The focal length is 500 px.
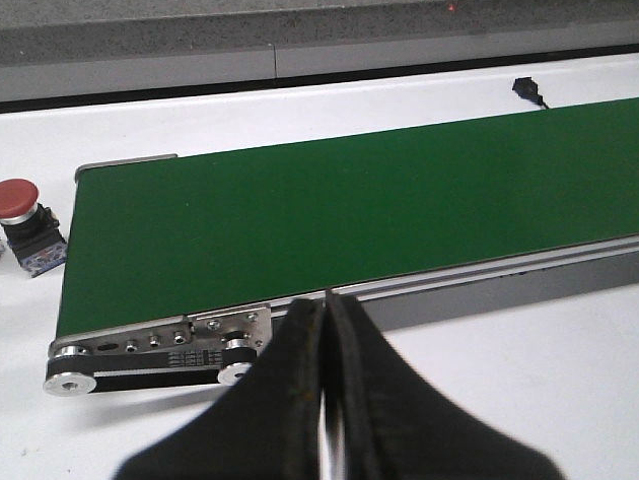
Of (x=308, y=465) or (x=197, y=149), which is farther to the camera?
(x=197, y=149)

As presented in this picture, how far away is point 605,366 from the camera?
0.369 m

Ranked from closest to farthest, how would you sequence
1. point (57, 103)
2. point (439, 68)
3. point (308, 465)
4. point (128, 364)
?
point (308, 465) → point (128, 364) → point (57, 103) → point (439, 68)

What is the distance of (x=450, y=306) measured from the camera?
0.396 metres

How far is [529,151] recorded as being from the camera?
416 millimetres

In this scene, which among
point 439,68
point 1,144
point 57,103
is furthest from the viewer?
point 439,68

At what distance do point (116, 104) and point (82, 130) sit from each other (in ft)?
0.173

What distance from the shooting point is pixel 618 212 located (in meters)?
0.373

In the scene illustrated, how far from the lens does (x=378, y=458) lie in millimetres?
64

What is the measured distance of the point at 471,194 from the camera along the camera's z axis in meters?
0.383

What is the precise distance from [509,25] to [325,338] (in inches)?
23.39

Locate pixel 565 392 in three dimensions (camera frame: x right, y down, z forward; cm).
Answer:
(17.3, 10.6, 35.7)

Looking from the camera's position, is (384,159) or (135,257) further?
(384,159)

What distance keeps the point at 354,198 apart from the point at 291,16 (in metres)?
0.255

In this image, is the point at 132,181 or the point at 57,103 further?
the point at 57,103

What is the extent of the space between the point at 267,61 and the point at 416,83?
181 millimetres

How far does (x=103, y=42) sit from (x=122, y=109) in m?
0.073

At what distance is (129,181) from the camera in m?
0.387

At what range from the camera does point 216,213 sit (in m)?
0.368

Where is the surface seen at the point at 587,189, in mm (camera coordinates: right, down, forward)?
(209, -40, 388)

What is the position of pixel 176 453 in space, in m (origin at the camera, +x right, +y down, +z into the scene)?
(-0.017, 0.025, 0.061)

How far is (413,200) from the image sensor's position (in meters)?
0.379

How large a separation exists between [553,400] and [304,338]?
1.043 feet
